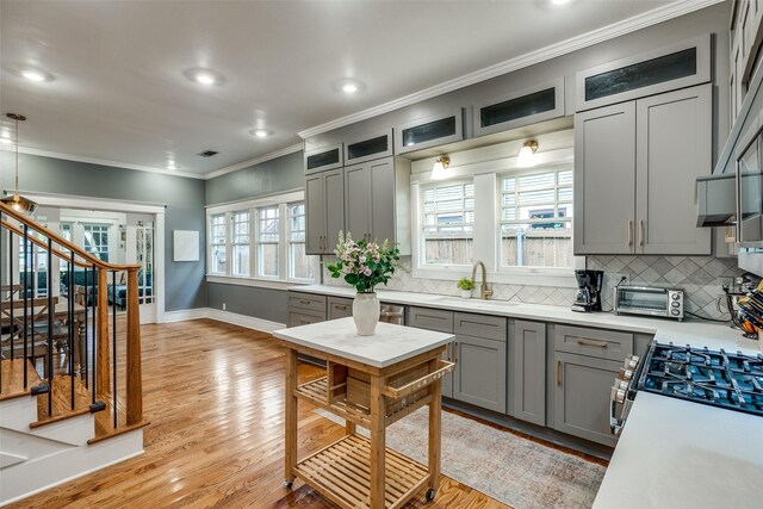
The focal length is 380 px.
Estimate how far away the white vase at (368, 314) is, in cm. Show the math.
Edges: (366, 292), (366, 336)
Actual size ~ 24.5 cm
Size in pixels = 336 - 292 = 44 px
Distance from the camera = focal length * actual size / size in pixels = 380 * 24.5 / 44 = 211.6 cm
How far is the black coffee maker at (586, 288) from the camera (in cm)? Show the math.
Edges: (587, 269), (587, 311)
Actual size ~ 31.7 cm
Size in pixels = 311 - 269 = 42 px
Distance from the camera = focal length * actual size / size in pixels = 380 * 31.7 / 42 = 286.8 cm
